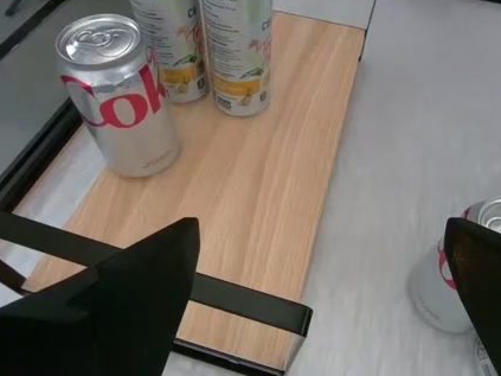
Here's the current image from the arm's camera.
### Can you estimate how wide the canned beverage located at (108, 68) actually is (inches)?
2.4 inches.

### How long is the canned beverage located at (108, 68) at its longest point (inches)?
5.0 inches.

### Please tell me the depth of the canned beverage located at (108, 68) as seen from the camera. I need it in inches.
9.7 inches.

